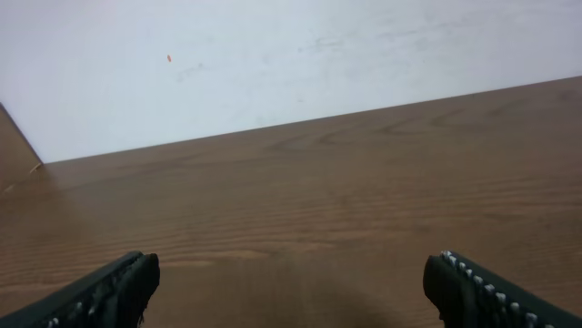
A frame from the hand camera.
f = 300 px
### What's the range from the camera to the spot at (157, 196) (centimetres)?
The spot at (157, 196) sits about 46 cm away.

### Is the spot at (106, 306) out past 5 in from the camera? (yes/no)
No

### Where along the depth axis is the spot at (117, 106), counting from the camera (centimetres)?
I'd estimate 59 cm.

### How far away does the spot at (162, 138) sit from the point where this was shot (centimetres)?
It's roughly 63 cm from the lens.

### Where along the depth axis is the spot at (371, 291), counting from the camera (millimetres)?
268 mm.

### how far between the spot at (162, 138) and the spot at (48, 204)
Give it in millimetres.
Roughly 226 mm in a straight line.

